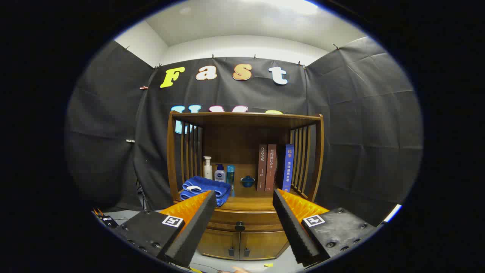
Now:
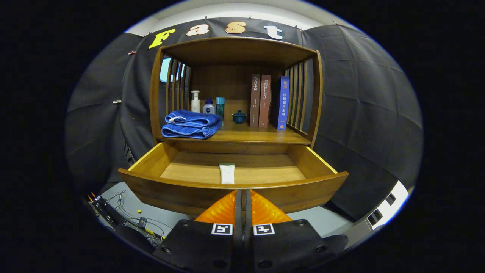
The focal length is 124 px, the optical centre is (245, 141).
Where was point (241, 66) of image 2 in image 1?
[249, 128]
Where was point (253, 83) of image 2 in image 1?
[260, 153]
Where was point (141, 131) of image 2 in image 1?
[153, 174]
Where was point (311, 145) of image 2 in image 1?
hidden
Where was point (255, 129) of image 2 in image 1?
[262, 194]
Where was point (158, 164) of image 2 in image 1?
hidden
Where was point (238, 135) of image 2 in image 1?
[246, 203]
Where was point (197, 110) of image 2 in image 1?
[210, 176]
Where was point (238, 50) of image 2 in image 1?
[245, 121]
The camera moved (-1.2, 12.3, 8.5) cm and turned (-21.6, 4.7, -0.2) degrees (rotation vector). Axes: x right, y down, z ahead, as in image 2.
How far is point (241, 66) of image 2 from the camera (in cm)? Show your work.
Match in image 1: (249, 128)
Lens distortion: too large to triangulate
Estimated depth: about 56.0 cm
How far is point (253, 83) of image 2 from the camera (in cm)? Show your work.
Match in image 1: (260, 153)
Lens distortion: too large to triangulate
Estimated depth: about 46.5 cm
